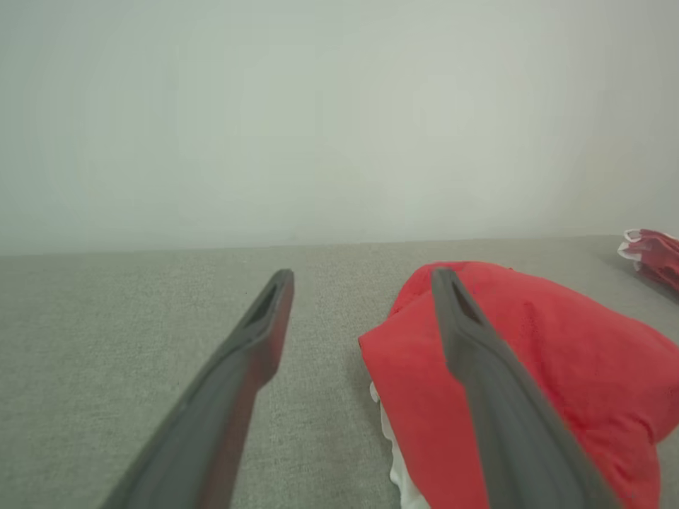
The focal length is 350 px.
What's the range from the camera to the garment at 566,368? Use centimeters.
roughly 16.3 centimeters

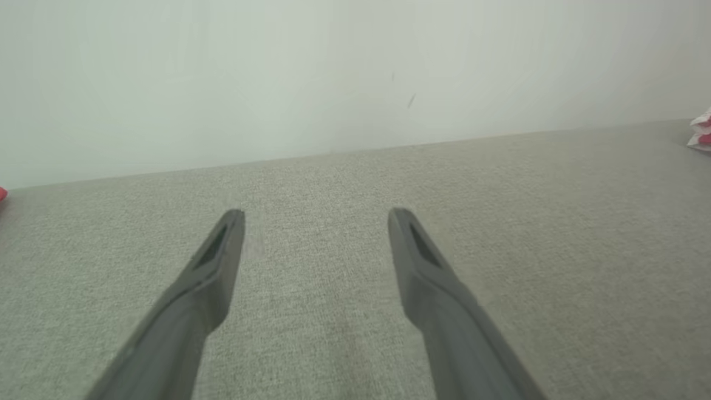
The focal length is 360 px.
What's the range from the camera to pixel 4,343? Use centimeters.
roughly 14.5 centimeters

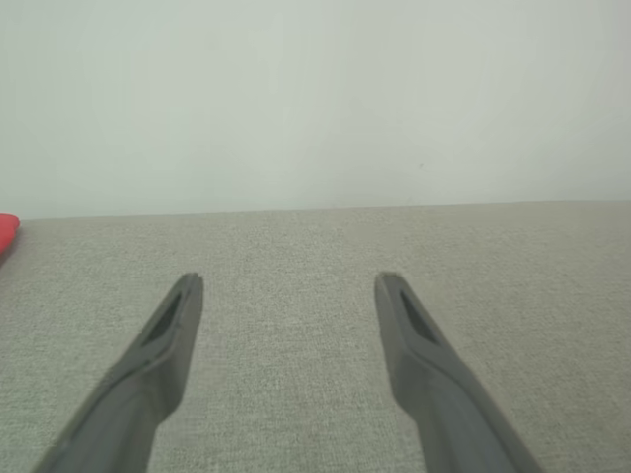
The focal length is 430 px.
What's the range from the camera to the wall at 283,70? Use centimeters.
roughly 52.1 centimeters

